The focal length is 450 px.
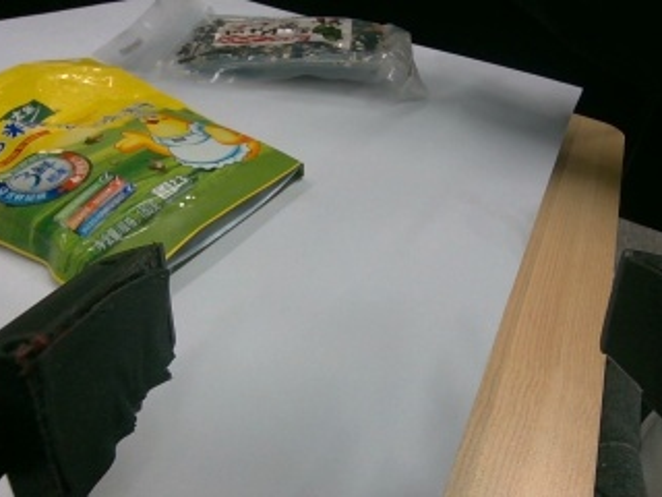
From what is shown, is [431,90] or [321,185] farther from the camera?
[431,90]

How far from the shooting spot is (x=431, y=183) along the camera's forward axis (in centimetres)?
27.9

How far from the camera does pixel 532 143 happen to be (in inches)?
13.37

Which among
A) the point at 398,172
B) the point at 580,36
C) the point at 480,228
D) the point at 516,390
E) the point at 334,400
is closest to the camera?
the point at 334,400

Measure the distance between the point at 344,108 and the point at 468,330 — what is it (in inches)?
8.74

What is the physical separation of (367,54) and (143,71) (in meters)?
0.178

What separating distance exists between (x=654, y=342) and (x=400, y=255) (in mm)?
151

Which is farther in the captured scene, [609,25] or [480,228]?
[609,25]

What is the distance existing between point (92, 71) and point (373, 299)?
9.95 inches

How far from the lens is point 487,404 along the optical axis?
0.607ft

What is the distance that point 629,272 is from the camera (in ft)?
0.258

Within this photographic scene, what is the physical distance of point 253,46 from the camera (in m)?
0.371

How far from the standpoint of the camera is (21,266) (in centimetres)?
19.3

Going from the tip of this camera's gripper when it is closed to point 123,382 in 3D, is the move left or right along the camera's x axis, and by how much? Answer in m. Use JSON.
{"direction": "left", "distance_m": 0.047}

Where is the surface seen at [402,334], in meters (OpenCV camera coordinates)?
(0.030, 0.036, 0.185)

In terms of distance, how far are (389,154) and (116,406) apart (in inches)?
10.20

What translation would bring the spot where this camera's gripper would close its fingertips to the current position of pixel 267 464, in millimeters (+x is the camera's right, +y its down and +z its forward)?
(-33, 60, 27)

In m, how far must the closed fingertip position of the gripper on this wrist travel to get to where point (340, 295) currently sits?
0.087

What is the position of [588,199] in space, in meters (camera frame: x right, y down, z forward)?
(0.189, -0.036, 0.323)

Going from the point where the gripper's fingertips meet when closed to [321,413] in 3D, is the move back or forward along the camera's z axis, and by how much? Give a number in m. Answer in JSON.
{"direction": "forward", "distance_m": 0.042}

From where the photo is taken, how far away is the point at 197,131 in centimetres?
25.4

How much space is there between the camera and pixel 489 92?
41.2 centimetres

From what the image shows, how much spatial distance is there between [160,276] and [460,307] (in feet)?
0.493

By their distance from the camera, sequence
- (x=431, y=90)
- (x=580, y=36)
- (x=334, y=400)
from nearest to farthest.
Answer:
1. (x=334, y=400)
2. (x=580, y=36)
3. (x=431, y=90)

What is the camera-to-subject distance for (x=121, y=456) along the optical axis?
13.8 centimetres

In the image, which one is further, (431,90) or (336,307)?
(431,90)

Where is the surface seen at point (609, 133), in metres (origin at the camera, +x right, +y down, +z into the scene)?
(0.269, -0.111, 0.423)
